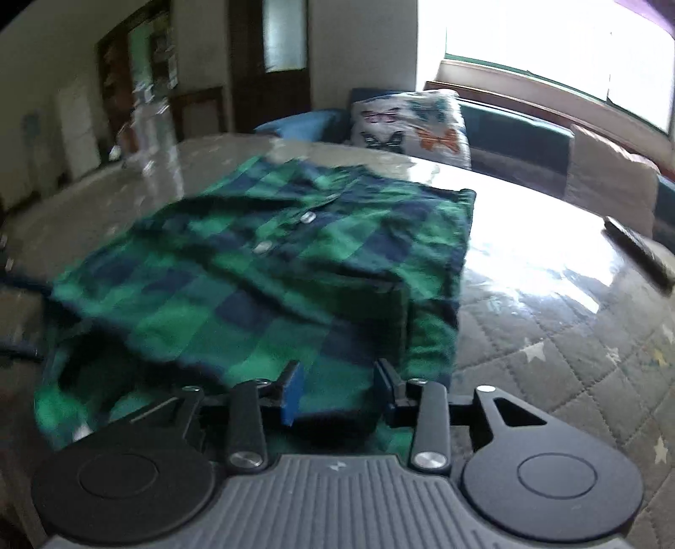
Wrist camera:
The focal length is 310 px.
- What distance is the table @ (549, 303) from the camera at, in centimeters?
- The depth of the table @ (549, 303) is 22.9 cm.
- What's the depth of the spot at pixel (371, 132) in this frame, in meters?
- Looking through the camera, the spot at pixel (371, 132) is about 1.443 m away.
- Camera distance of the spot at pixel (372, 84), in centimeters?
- The camera sees the spot at pixel (372, 84) at a depth of 172.5 cm.
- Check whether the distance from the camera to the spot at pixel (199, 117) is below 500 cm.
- Yes
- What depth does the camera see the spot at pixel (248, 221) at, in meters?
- Measured from the camera, the spot at pixel (248, 221) is 0.330 m away.
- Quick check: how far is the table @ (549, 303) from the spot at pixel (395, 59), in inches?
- The table @ (549, 303) and the spot at pixel (395, 59) sit about 78.6 in from each other.
